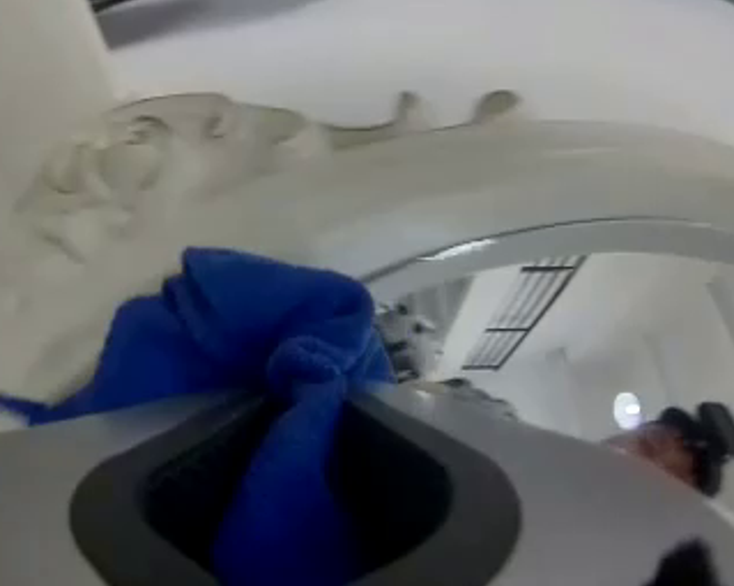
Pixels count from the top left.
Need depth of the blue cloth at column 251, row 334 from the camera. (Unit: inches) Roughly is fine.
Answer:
4 in
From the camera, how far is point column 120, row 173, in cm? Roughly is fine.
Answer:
15 cm
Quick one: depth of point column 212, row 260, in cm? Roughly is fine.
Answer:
10 cm
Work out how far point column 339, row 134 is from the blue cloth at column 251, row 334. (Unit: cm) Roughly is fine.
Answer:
12 cm
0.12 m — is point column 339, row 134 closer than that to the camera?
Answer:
No
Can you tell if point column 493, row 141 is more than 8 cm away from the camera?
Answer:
Yes
